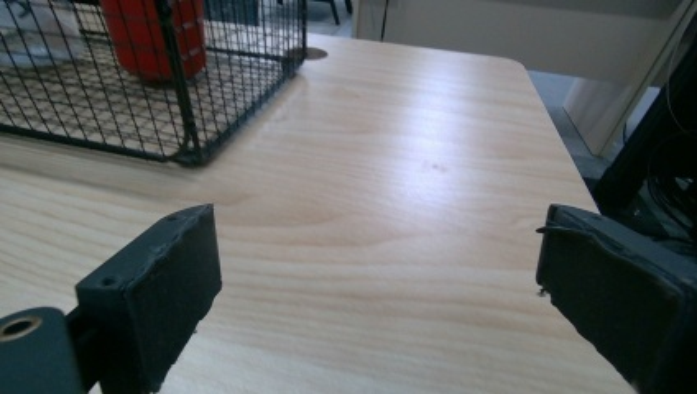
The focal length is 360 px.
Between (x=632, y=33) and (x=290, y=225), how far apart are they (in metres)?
1.695

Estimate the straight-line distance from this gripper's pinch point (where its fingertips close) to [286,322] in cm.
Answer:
6.4

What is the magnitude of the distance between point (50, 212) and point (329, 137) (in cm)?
17.0

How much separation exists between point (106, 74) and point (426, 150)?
300 millimetres

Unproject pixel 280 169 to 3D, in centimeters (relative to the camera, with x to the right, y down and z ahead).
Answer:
(-4.3, -1.7, 22.6)

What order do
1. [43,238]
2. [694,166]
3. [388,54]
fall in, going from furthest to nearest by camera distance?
[694,166] → [388,54] → [43,238]

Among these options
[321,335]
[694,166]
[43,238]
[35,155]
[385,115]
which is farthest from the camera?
[694,166]

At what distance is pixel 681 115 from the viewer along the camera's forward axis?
1.181 m

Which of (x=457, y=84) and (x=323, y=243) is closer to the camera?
(x=323, y=243)

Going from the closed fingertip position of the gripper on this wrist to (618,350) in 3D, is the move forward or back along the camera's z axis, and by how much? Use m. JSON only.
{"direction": "back", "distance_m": 0.045}

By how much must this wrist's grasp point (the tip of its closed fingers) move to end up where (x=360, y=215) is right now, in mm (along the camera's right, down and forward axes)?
(-2, 4, 85)

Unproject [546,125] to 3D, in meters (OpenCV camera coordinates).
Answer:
(0.167, -0.060, 0.299)

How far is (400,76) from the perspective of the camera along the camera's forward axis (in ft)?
1.219

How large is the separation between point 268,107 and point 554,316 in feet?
0.802

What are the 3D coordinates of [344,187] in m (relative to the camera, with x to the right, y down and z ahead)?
(-0.002, -0.005, 0.215)

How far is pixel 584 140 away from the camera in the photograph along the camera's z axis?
5.610 ft

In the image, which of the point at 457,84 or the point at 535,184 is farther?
the point at 457,84

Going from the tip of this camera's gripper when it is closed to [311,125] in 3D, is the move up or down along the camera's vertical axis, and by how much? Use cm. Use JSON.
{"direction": "up", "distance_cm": 6.1}

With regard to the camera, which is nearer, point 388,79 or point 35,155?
point 35,155

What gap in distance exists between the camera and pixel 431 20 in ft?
4.667

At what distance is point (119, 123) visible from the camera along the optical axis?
0.255m

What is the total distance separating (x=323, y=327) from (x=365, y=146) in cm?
14.4

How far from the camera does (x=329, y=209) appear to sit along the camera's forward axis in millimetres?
199

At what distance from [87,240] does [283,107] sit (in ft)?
0.569

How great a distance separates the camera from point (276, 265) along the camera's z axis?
0.547 feet

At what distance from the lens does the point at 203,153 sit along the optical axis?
0.716ft

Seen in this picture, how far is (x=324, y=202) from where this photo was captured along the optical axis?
20.4 cm
